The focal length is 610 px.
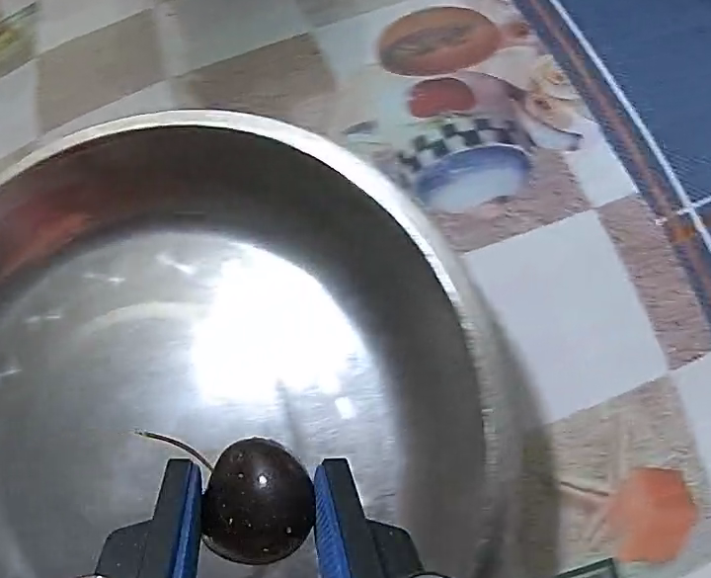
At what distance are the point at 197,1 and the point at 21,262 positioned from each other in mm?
152

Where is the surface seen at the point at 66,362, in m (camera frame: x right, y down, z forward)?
(-0.104, 0.026, 0.201)

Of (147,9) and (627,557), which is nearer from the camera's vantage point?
(627,557)

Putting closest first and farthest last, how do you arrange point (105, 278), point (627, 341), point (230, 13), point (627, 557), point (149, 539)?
1. point (149, 539)
2. point (627, 557)
3. point (627, 341)
4. point (105, 278)
5. point (230, 13)

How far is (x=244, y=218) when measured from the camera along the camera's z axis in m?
0.205

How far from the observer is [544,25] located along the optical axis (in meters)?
0.231

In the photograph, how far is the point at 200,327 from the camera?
199 millimetres

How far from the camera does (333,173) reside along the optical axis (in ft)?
0.586

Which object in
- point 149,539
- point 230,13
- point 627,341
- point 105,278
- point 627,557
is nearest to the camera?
point 149,539

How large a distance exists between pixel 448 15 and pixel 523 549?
0.206 m

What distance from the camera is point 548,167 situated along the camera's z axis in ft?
0.676

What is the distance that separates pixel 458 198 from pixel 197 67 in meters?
0.128

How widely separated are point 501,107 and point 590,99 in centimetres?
3.7

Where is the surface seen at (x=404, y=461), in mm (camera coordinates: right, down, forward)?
(15, 50, 171)

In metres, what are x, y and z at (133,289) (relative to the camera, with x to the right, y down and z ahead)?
(-0.079, 0.000, 0.207)

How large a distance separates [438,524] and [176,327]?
109mm

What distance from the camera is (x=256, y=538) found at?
0.112m

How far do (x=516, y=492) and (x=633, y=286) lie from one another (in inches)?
3.40

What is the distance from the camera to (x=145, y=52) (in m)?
0.254

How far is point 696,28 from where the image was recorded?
0.226 metres

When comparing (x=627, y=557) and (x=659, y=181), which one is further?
(x=659, y=181)

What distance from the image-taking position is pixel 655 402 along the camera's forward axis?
17.1 centimetres
